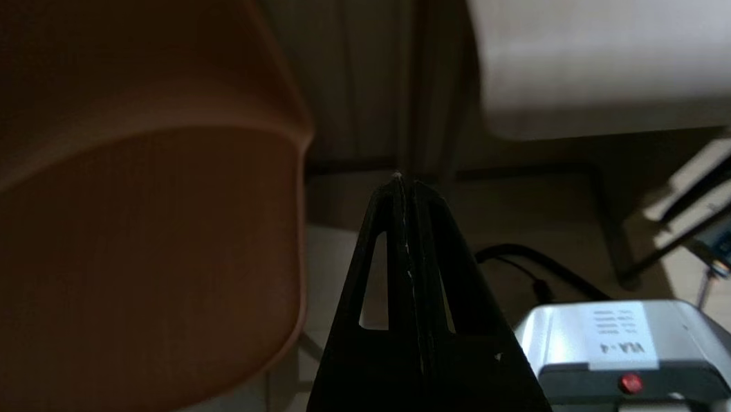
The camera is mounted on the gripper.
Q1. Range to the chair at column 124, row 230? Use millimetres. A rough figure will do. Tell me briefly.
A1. I'd say 568 millimeters.

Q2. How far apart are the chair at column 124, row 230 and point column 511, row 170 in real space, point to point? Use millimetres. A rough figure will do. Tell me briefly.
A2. Best guess: 922 millimeters.

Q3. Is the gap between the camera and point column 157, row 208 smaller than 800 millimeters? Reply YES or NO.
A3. YES

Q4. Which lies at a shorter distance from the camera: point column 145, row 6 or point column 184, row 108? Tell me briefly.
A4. Point column 145, row 6 is the nearer one.

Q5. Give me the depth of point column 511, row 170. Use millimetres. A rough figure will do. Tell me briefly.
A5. Estimated at 1177 millimeters.

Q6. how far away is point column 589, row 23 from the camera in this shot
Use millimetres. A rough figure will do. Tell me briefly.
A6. Estimated at 279 millimeters.

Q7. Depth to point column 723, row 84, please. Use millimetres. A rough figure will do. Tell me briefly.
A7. 294 millimeters from the camera.

